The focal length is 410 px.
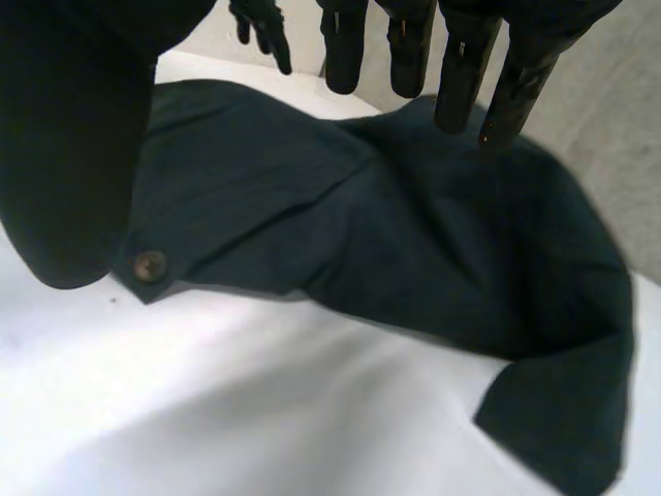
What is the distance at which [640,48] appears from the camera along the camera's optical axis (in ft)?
1.867

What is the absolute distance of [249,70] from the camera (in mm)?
799

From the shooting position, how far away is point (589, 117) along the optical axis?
62.3 centimetres

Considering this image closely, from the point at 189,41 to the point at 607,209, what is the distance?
76.2cm

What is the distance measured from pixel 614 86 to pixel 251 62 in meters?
0.645

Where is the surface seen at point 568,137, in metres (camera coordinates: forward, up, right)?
(0.647, 0.171, 0.388)

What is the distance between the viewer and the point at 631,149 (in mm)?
594

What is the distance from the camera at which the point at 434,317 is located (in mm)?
326

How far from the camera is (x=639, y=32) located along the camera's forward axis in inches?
22.38

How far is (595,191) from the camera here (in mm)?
633

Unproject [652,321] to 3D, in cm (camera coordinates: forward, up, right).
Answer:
(49.3, -9.5, 39.8)

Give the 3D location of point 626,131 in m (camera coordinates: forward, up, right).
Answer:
(0.595, 0.167, 0.442)

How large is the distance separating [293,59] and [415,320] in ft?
2.493

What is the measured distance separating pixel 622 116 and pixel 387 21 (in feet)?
1.592

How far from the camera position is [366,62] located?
893 millimetres

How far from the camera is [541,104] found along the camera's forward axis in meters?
0.667

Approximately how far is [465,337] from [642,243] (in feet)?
1.502

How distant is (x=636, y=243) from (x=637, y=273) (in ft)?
0.148
